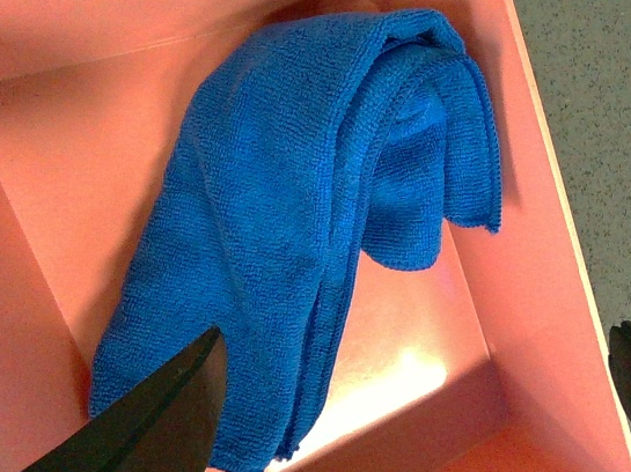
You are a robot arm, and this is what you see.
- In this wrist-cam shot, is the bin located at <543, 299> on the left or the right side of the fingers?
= right
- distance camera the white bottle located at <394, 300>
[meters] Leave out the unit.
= not found
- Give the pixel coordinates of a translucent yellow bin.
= not in the image
